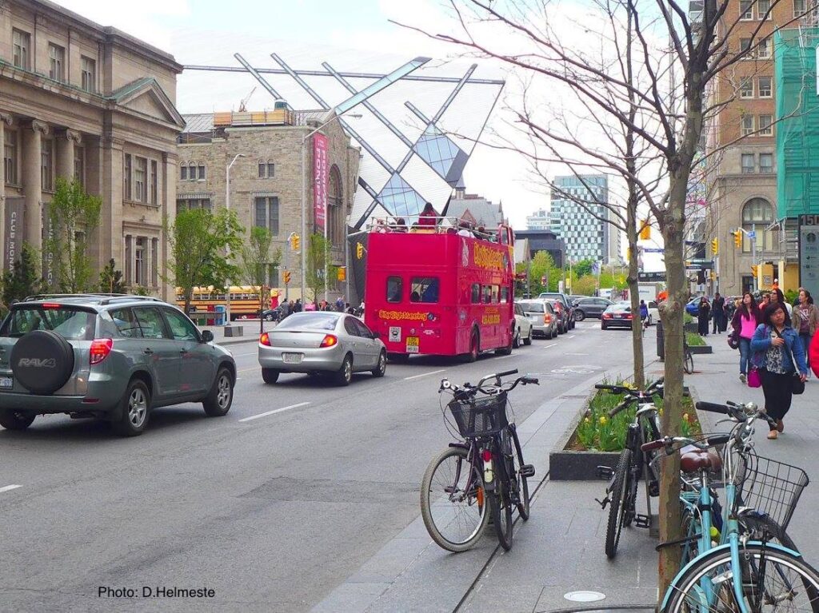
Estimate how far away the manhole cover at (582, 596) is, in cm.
583.6
